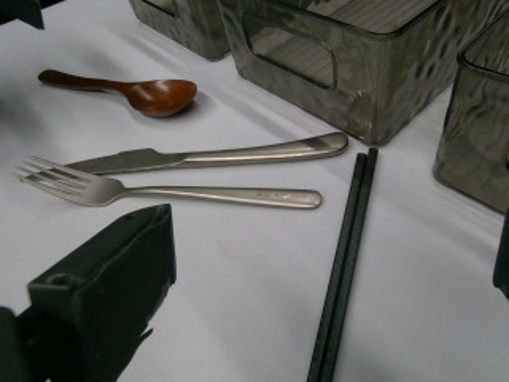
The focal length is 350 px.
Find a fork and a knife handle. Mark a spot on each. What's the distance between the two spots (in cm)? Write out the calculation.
Fork: pixel (86, 188), depth: about 23.0 cm
Knife handle: pixel (328, 145), depth: about 22.2 cm
Difference in the image plane: about 16.3 cm
Depth difference = 23.0 - 22.2 = 0.8 cm
Distance = sqrt(difference in the image plane^2 + depth difference^2) = sqrt(16.3^2 + 0.8^2) = 16.3 cm
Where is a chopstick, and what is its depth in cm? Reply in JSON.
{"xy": [325, 349], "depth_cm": 15.1}
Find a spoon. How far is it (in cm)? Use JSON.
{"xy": [159, 97], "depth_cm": 26.3}
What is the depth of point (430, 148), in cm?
21.7
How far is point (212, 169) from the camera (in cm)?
22.9
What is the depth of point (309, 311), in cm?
16.3
